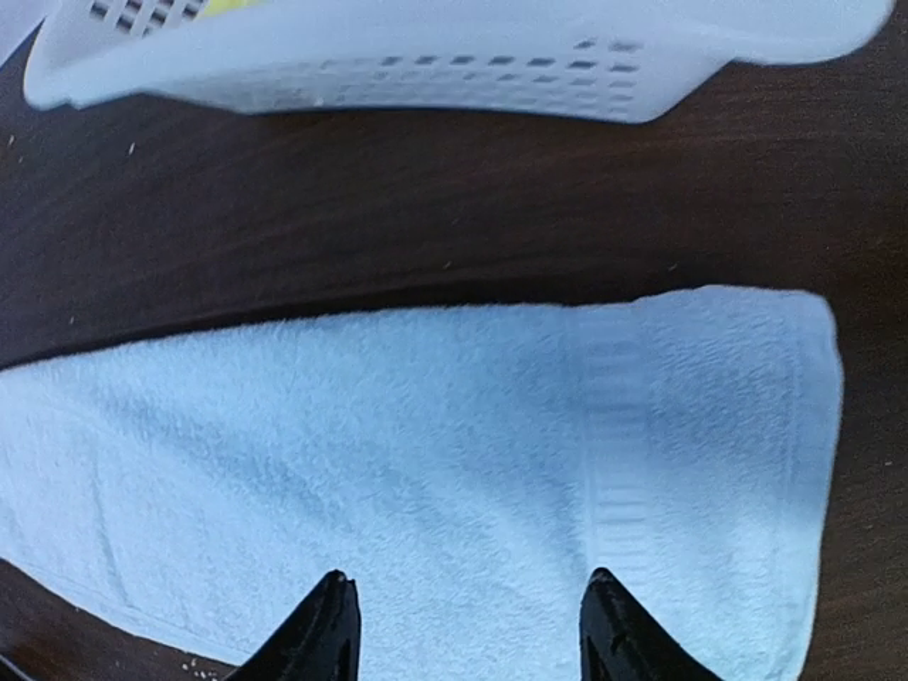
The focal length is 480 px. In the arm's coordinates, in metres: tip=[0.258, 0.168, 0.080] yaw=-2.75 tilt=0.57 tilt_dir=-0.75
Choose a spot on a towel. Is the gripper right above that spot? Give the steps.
Towel: pixel (464, 457)
Spot straight below the gripper: (520, 512)
Error right in the image ≈ -0.019 m
Error up in the image ≈ 0.020 m
Image right, in the arm's axes = (cos(yaw), sin(yaw)) = (cos(-2.75), sin(-2.75)) = (-0.924, -0.382)
Image up, in the arm's axes = (-sin(yaw), cos(yaw)) = (0.382, -0.924)
Move = error right · image right + error up · image up = -0.019 · (-0.924, -0.382) + 0.020 · (0.382, -0.924) = (0.025, -0.011) m
New position = tip + move = (0.258, 0.168) + (0.025, -0.011) = (0.283, 0.157) m
Distance to move = √(0.025² + (-0.011)²) = 0.027 m
Lined up (within 0.02 m)? 0.027 ≥ 0.02, so no
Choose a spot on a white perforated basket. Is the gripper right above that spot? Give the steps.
White perforated basket: pixel (610, 60)
Spot straight below the gripper: (520, 512)
Error right in the image ≈ 0.037 m
Error up in the image ≈ 0.119 m
Image right, in the arm's axes = (cos(yaw), sin(yaw)) = (cos(-2.75), sin(-2.75)) = (-0.924, -0.382)
Image up, in the arm's axes = (-sin(yaw), cos(yaw)) = (0.382, -0.924)
Move = error right · image right + error up · image up = 0.037 · (-0.924, -0.382) + 0.119 · (0.382, -0.924) = (0.011, -0.124) m
New position = tip + move = (0.258, 0.168) + (0.011, -0.124) = (0.269, 0.044) m
Distance to move = √(0.011² + (-0.124)²) = 0.124 m
Lined up (within 0.02 m)? 0.124 ≥ 0.02, so no
